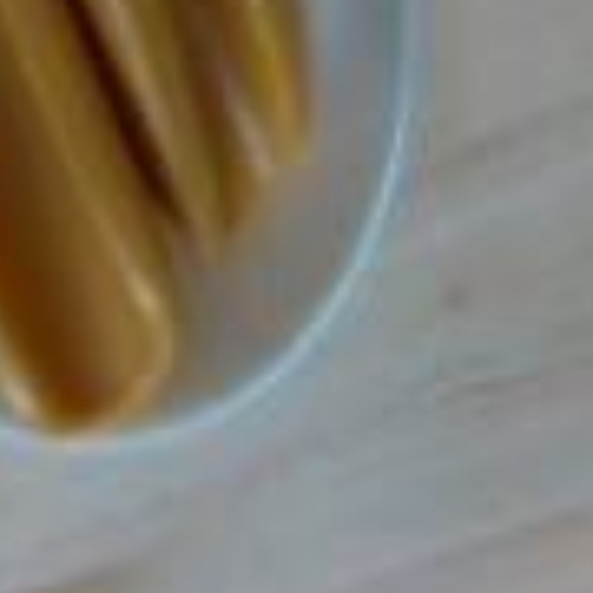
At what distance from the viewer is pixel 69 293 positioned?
14.5cm

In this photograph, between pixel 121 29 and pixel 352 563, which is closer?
pixel 121 29

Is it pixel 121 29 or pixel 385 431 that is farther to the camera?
pixel 385 431

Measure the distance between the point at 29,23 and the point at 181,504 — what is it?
0.456ft

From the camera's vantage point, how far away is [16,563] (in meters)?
0.25

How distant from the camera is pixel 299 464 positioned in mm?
241

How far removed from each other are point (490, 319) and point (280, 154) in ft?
0.27

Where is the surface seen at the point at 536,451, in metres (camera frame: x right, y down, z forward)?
(0.073, 0.035, 0.244)

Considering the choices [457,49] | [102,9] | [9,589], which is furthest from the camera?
[9,589]

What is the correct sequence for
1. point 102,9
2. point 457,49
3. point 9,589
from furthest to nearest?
point 9,589, point 457,49, point 102,9

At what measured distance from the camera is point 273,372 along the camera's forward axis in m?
0.15

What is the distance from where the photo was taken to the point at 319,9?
0.16m

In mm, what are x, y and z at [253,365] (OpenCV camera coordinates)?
(-8, 10, 156)

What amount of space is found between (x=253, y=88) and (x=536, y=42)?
69mm

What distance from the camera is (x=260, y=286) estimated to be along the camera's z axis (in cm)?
16.1

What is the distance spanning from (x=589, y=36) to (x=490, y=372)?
7.7 cm

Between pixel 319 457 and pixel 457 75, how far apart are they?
0.316 ft

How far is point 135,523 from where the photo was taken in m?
0.25

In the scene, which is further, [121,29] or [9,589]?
[9,589]

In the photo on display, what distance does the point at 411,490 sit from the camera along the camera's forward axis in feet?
0.82

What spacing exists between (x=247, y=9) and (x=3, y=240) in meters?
0.05

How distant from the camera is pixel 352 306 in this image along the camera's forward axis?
21.5 cm

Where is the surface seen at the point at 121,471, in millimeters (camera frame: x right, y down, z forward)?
(-50, 37, 237)
